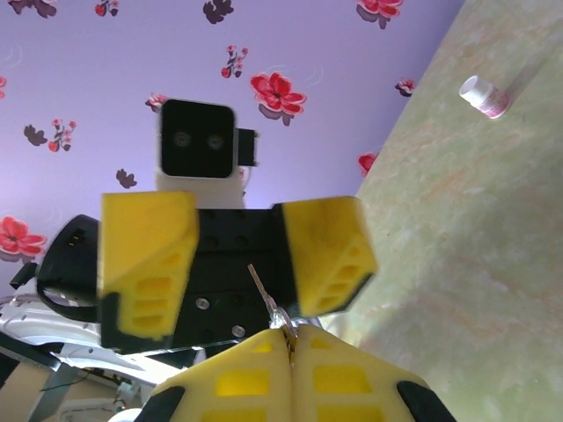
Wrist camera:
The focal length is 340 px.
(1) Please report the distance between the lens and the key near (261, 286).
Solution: 16.9 cm
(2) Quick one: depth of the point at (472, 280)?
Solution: 32.1 cm
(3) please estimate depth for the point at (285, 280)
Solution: 17.1 cm
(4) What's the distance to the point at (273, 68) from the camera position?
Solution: 67.6 cm
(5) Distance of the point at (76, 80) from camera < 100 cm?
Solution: Yes
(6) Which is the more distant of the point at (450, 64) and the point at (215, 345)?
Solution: The point at (450, 64)
